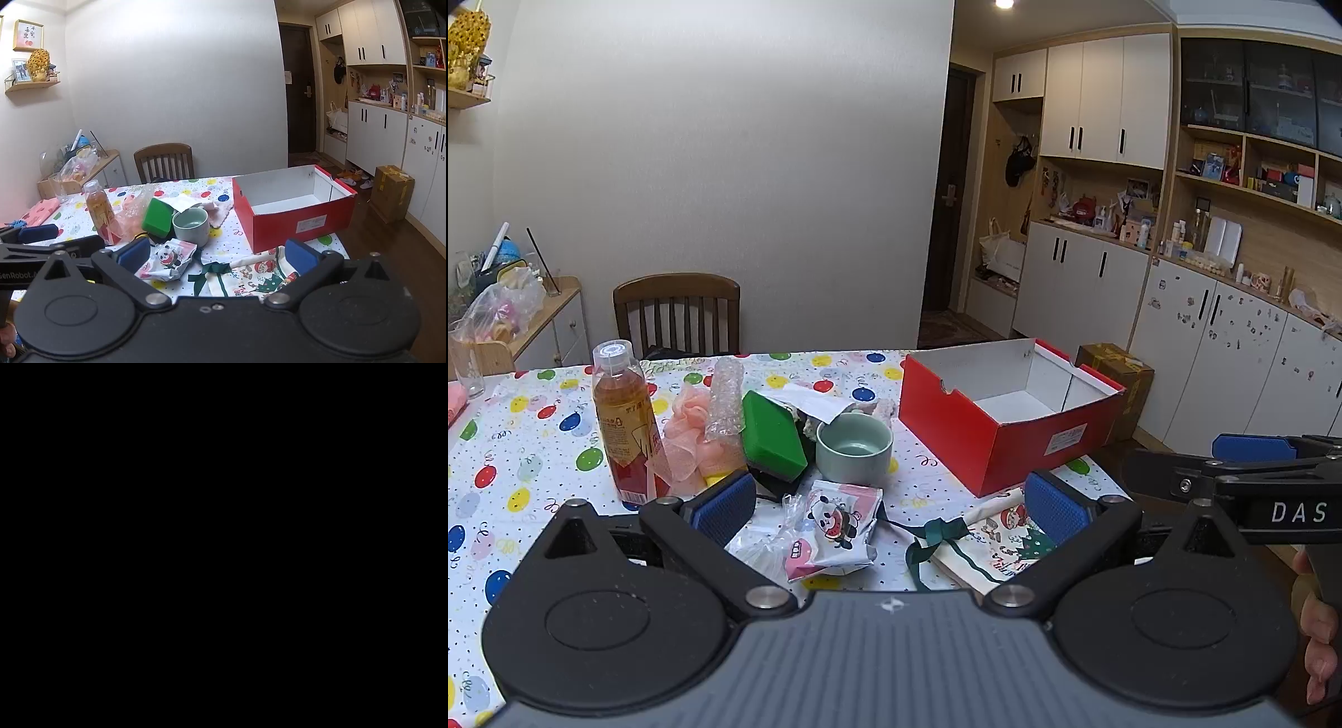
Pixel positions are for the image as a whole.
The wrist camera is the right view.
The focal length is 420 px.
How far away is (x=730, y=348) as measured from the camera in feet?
4.284

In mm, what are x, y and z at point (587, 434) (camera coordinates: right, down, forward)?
(-446, 88, 494)

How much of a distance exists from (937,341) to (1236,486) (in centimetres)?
289.1

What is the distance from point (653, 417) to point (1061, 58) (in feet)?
9.650

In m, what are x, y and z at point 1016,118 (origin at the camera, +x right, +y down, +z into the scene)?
(0.998, -2.040, 2.806)

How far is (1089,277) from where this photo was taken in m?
2.194

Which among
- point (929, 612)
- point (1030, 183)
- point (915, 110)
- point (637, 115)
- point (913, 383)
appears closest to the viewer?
point (929, 612)

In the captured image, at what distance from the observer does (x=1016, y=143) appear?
291.2 centimetres

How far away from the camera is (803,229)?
4.404 feet

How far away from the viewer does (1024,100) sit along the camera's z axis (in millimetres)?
2415

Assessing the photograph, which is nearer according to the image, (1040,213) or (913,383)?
(913,383)

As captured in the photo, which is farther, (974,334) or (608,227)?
(974,334)

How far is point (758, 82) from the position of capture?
3.469 ft

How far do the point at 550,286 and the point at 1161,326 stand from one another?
2561 mm

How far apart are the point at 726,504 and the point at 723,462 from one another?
0.374 metres

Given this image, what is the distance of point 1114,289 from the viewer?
2032mm

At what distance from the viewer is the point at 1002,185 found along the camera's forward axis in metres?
3.045

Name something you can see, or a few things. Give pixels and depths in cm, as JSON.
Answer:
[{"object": "crinkly panda-print packet", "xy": [835, 529], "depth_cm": 39.3}, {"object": "green sponge block", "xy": [772, 434], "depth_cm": 45.4}]
